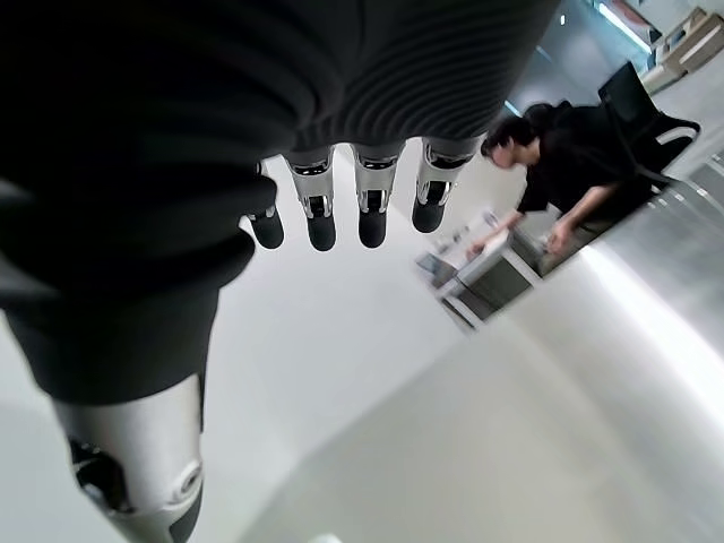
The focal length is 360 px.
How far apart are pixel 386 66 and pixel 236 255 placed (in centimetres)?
4.1

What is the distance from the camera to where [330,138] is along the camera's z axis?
0.261 ft

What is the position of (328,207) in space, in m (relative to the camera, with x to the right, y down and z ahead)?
(-0.007, -0.035, 0.155)

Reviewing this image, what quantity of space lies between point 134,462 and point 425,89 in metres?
0.082

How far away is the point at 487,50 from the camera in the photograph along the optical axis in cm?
6.0

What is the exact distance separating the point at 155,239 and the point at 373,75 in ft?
0.151

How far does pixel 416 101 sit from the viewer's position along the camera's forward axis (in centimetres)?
7.1

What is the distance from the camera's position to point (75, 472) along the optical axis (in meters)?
0.057

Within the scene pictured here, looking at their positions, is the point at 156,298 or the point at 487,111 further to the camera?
the point at 487,111

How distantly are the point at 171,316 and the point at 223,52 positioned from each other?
0.111 feet

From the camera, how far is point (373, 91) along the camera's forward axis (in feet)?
0.218

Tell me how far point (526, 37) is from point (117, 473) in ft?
0.315

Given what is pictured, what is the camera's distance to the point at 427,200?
0.150 metres

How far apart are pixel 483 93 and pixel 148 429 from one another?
0.085 m

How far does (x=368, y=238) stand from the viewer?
0.624 feet

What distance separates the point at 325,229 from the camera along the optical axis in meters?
0.168

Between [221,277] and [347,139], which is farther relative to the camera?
[347,139]

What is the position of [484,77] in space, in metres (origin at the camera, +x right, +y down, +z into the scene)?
(0.026, -0.039, 0.066)

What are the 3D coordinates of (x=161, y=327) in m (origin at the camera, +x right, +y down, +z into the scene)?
(-0.025, 0.005, 0.049)

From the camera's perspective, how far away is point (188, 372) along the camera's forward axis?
5.8cm
